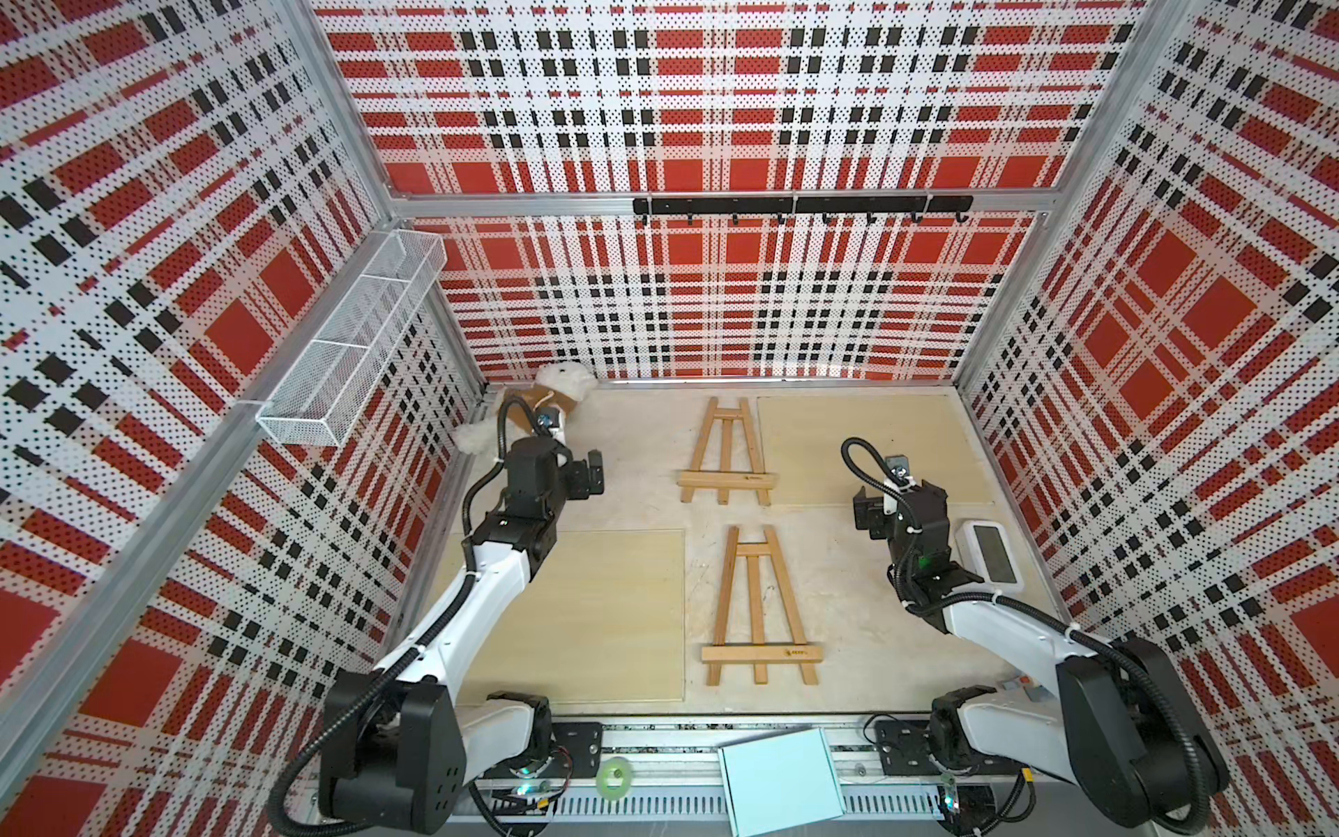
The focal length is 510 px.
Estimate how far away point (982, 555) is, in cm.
89.8
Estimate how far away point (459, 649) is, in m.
0.46
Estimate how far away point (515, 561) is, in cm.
56.0
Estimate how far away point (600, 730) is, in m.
0.76
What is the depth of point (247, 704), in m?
0.64
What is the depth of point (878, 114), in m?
0.82
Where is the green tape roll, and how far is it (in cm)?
(620, 764), 74.1 cm
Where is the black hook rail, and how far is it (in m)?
(826, 205), 0.901 m
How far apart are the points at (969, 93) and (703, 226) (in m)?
0.47
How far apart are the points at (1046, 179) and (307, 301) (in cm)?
122.0
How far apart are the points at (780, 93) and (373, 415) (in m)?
0.86
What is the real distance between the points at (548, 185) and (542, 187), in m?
0.01
